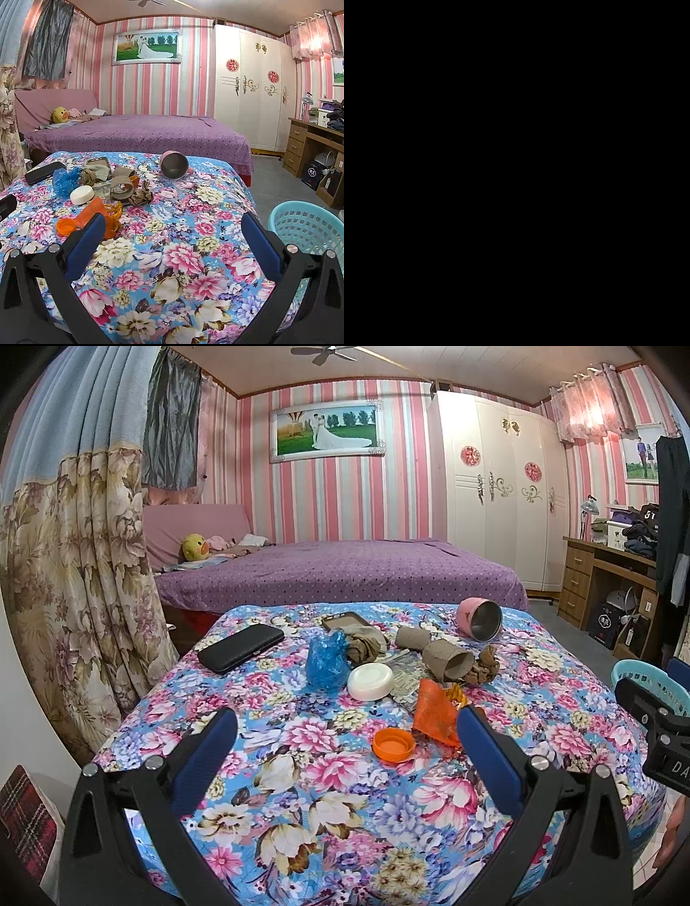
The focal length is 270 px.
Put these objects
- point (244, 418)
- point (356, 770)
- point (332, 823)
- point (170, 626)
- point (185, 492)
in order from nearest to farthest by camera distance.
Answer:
point (332, 823) < point (356, 770) < point (170, 626) < point (185, 492) < point (244, 418)

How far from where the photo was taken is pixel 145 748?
216 millimetres

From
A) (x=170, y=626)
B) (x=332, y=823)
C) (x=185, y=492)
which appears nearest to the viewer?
(x=332, y=823)

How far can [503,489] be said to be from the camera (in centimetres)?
201.6

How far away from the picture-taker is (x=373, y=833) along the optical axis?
156 millimetres

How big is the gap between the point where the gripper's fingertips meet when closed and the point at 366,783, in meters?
0.126

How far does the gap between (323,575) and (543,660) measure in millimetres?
946

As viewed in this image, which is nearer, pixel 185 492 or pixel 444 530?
pixel 185 492

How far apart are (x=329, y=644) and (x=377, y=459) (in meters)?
2.993

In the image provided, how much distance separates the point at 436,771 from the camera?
0.207 m

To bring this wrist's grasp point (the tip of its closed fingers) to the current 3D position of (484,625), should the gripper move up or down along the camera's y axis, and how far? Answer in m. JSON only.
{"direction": "up", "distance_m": 0.041}

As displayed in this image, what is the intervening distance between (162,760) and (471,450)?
9.350 ft

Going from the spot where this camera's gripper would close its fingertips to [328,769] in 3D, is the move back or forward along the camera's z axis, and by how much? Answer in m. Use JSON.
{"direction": "forward", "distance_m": 0.087}

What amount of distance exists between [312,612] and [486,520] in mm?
2368

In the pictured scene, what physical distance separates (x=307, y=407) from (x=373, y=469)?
1179 mm

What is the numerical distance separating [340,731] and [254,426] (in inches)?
141.55

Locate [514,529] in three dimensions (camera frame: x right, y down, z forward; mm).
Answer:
(1703, -1007, 2153)

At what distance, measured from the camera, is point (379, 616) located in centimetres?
54.4

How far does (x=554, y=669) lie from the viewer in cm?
32.7

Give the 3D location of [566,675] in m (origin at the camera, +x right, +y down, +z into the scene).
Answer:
(0.351, 0.073, 0.309)

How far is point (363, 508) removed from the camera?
2.813m

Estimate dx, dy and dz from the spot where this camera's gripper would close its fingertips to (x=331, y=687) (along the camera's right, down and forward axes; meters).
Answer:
(-0.017, 0.037, 0.189)

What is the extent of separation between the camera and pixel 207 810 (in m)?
0.168

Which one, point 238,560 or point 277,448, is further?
point 277,448

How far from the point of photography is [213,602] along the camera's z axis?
1.198 metres

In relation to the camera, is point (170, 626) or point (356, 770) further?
point (170, 626)

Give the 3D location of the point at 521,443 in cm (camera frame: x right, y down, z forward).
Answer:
(182.6, -191.5, 178.6)
